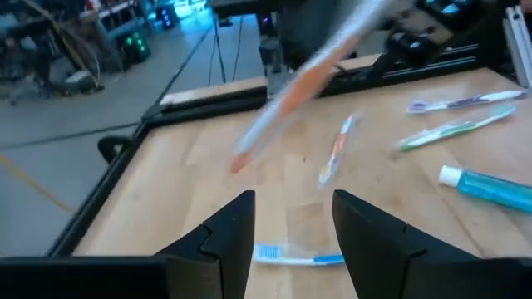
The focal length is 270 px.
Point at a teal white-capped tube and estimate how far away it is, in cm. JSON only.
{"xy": [509, 193], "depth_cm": 28.2}
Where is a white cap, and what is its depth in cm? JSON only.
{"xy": [450, 174], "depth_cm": 31.9}
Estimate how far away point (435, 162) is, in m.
0.359
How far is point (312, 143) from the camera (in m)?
0.449
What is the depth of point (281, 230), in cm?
32.6
